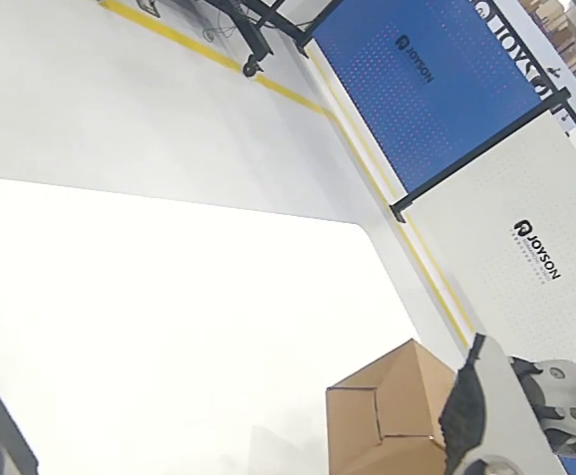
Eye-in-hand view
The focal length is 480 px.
Input: Which is at a greater distance from the camera, the surface at (337,194) or the surface at (198,368)?
A) the surface at (198,368)
B) the surface at (337,194)
Output: B
Input: Depth estimate for the surface at (380,39), please.
A) 1598 cm
B) 367 cm
C) 176 cm
D) 765 cm
Output: B
Input: Of the surface at (403,453) and the surface at (6,30), which one is farther from the camera?
A) the surface at (6,30)
B) the surface at (403,453)
Output: A
Input: How far is the surface at (33,83) from where the picture was taken?
A) 141 cm
B) 93 cm
Output: A
Input: The surface at (6,30) from the surface at (53,132), distance?
A) 14 cm
B) 65 cm
C) 23 cm
D) 39 cm
Output: D
